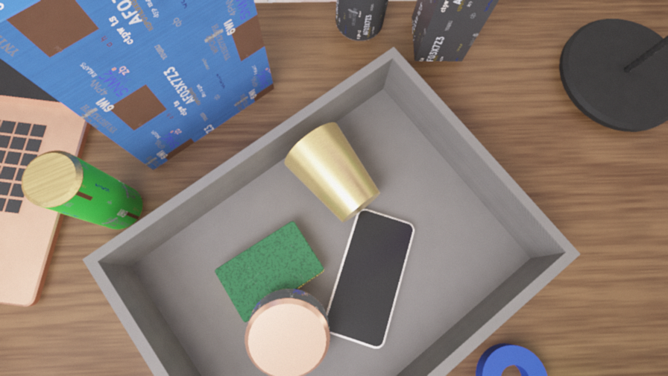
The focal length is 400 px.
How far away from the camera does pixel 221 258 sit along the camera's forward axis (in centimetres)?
47.1

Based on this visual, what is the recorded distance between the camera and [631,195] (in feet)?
1.67

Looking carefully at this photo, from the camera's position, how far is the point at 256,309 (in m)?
0.41

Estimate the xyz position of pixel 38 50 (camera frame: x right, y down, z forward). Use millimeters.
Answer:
(-200, -93, 273)

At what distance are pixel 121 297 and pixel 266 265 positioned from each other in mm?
144

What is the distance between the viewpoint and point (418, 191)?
49.9 centimetres

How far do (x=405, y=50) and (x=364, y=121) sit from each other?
0.402 ft

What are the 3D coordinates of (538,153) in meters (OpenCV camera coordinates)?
(0.264, -0.045, 0.520)

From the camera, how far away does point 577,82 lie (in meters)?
0.53

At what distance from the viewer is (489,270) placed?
47.7 cm

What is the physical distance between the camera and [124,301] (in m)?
0.39

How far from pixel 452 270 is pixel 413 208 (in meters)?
0.09

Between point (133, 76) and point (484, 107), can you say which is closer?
point (133, 76)

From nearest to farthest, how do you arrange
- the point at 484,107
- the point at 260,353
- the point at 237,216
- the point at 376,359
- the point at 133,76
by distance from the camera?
the point at 133,76
the point at 260,353
the point at 376,359
the point at 237,216
the point at 484,107

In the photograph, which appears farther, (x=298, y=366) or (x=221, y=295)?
(x=221, y=295)

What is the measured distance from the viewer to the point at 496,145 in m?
0.52

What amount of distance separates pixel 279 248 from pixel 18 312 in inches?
11.88

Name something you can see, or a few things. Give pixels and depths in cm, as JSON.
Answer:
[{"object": "sponge", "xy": [268, 268], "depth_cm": 44.4}, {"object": "can", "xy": [80, 190], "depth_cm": 36.0}, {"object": "phone", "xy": [370, 278], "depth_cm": 46.2}, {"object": "cup", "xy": [332, 171], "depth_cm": 42.9}]
